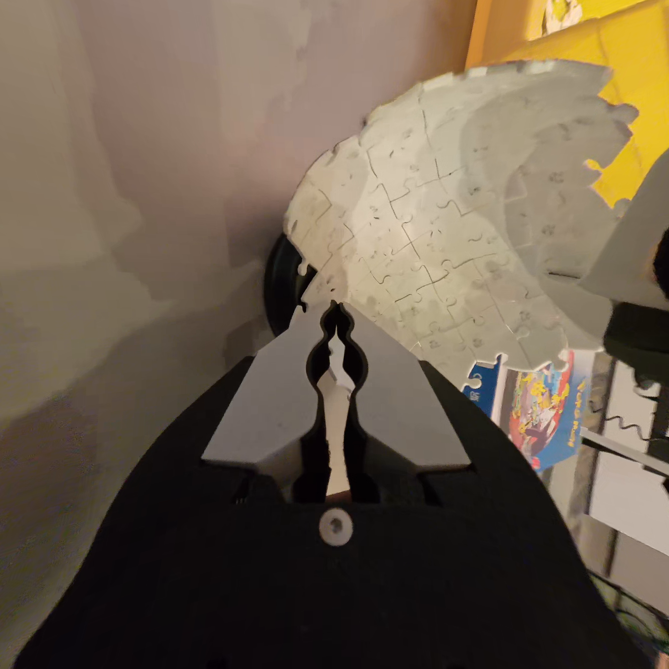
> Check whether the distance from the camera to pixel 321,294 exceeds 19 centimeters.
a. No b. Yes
a
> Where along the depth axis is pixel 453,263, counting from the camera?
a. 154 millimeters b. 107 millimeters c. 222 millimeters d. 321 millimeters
a
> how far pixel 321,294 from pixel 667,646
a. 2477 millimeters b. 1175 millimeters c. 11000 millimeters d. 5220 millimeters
d
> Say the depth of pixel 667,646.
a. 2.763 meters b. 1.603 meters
a
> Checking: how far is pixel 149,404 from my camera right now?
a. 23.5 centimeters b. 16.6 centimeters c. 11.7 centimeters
c
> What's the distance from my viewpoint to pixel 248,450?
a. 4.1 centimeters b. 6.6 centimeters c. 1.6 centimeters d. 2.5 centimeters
b
